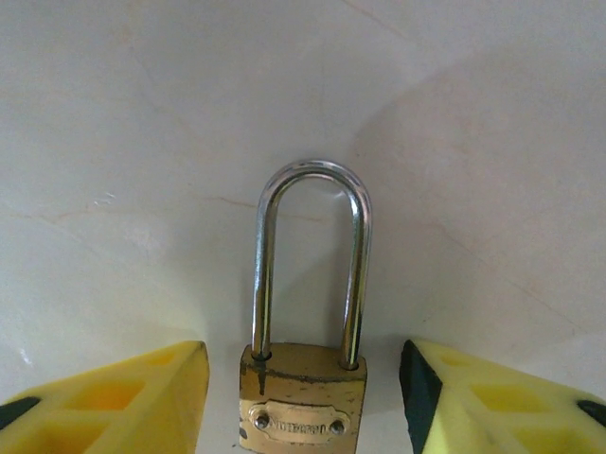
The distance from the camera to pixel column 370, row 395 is 9.8 cm.
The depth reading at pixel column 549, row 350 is 9.2 cm.
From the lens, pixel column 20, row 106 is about 8.0 cm away.
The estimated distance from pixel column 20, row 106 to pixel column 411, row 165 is 8.6 cm.
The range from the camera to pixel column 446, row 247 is 8.5 cm.
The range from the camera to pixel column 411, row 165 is 8.0 cm.
